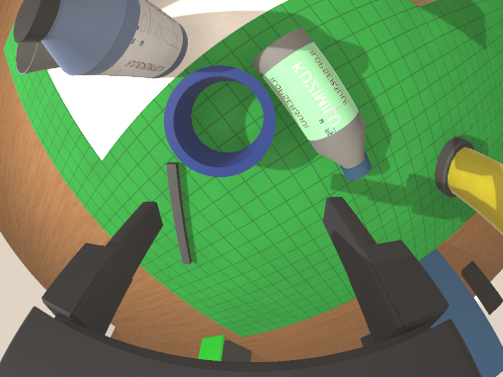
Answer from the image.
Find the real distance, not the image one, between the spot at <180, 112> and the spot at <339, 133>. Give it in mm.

137 millimetres

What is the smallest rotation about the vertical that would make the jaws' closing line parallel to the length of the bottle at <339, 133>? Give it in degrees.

54 deg

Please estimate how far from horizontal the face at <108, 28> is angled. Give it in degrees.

55 deg

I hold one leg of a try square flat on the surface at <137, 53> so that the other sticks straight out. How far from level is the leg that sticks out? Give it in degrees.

0 deg

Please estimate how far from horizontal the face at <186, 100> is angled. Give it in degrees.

90 deg

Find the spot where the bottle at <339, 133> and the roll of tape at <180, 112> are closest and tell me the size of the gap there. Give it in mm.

5 millimetres

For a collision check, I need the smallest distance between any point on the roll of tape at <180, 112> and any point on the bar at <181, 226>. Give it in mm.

29 millimetres

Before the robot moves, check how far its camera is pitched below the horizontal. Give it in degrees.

65 deg

